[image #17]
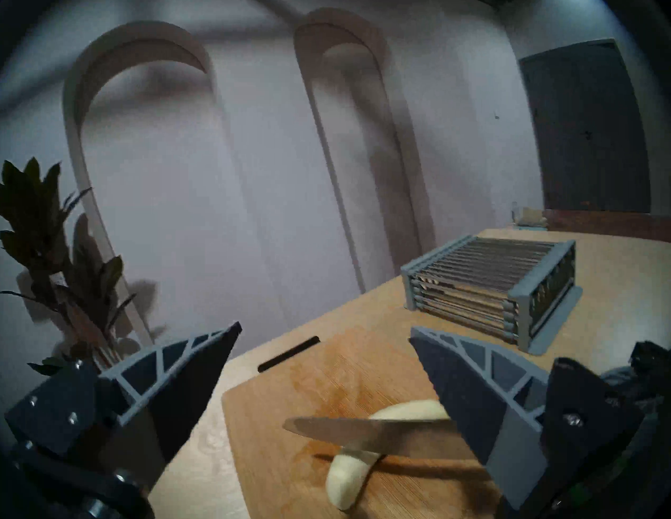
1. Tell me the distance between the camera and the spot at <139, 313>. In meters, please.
1.31
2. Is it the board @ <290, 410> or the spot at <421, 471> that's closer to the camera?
spot at <421, 471>
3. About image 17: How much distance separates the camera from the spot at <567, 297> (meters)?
0.38
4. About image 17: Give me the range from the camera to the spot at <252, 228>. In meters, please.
1.57
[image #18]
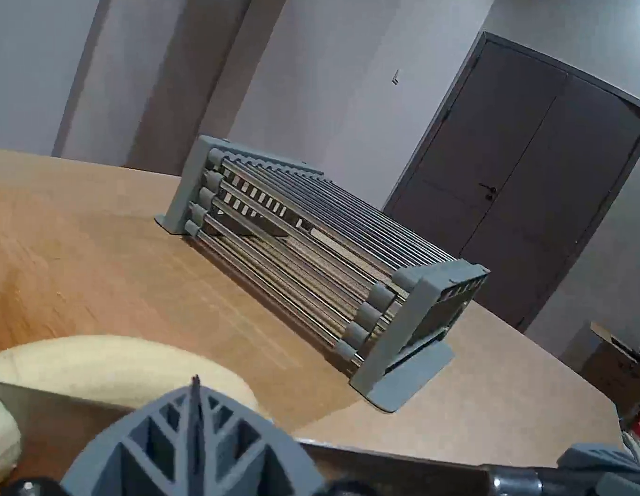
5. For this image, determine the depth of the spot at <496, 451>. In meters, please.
0.35
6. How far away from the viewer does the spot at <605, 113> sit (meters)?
3.74
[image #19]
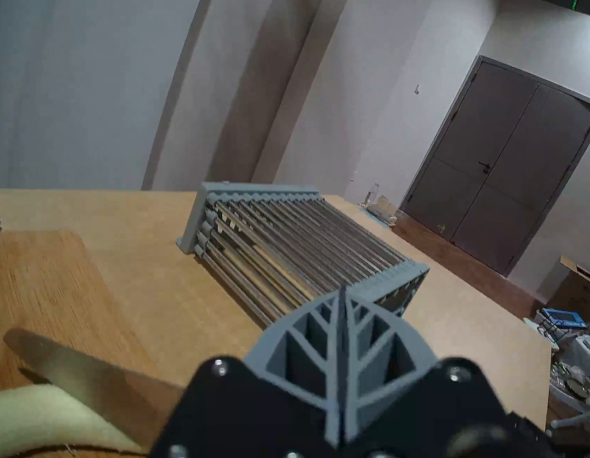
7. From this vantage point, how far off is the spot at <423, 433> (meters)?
0.06
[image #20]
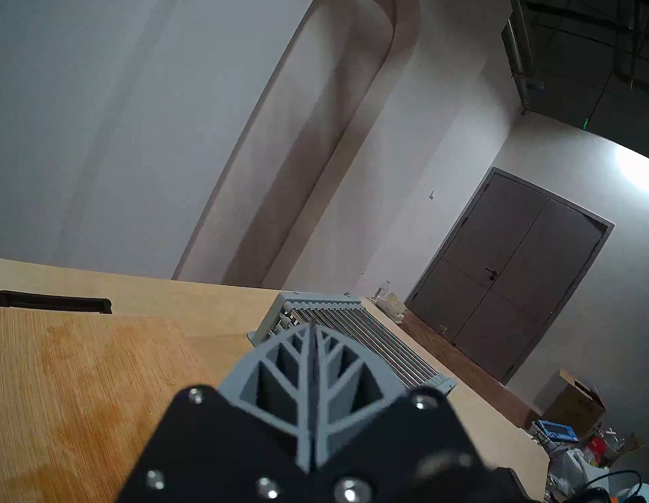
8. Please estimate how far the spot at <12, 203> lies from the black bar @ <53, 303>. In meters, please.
1.30
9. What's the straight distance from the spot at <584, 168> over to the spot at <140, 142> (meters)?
4.51
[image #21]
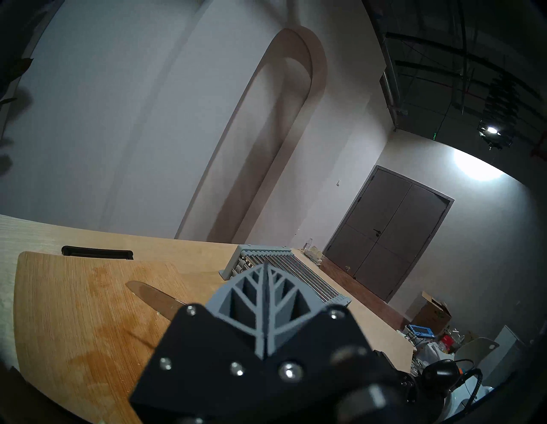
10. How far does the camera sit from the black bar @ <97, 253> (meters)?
0.31
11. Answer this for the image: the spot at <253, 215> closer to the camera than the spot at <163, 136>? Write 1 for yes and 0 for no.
0
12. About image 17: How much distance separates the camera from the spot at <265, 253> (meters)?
1.55
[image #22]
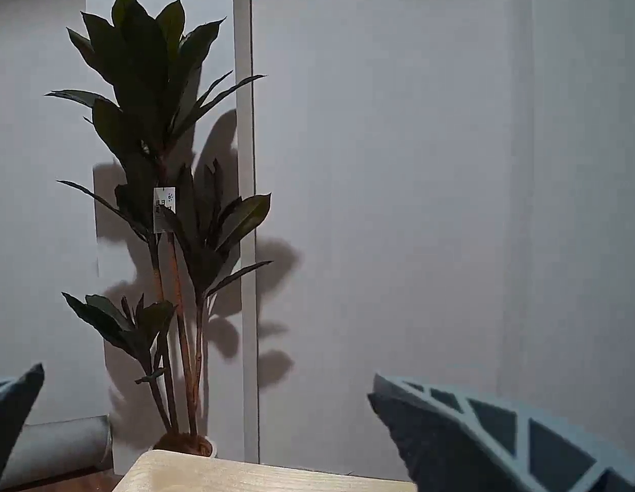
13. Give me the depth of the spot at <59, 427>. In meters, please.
1.59
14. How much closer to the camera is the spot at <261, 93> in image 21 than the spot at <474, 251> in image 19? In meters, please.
2.08
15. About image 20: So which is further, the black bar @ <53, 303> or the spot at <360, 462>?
black bar @ <53, 303>
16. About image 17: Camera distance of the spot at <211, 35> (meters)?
1.15
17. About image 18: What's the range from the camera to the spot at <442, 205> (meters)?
4.31
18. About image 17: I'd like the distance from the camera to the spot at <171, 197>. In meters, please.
1.33
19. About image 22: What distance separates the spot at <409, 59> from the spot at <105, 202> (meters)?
1.02
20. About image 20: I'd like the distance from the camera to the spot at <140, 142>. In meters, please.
1.19
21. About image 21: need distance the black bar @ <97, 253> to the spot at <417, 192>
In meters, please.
4.50
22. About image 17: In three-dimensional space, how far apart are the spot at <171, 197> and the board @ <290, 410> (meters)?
1.43
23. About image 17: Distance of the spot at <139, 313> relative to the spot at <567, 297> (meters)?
1.77
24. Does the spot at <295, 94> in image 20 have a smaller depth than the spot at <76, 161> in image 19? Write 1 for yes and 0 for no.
0
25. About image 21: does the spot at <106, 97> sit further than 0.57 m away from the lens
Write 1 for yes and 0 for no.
1
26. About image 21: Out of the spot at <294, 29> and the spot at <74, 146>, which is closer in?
spot at <74, 146>
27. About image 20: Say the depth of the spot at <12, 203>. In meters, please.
1.11
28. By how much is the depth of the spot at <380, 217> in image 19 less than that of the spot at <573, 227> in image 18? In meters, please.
1.60
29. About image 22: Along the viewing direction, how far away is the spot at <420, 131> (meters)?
1.57
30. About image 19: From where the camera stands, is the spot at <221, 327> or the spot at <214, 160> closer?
spot at <221, 327>
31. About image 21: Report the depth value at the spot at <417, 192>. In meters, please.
3.59
